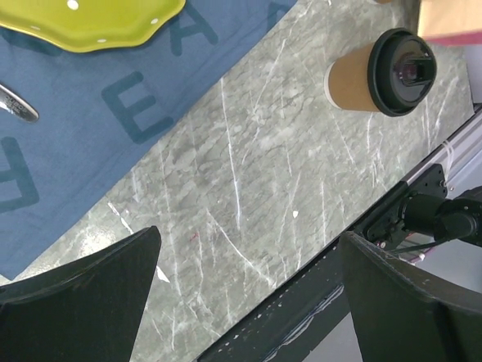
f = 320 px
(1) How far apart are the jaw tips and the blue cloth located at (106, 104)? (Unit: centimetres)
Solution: 21.4cm.
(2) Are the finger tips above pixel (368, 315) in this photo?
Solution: Yes.
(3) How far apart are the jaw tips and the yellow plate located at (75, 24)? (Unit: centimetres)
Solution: 24.0cm.
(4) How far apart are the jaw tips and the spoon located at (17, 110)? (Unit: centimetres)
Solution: 23.2cm.
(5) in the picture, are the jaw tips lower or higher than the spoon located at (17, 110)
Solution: Lower.
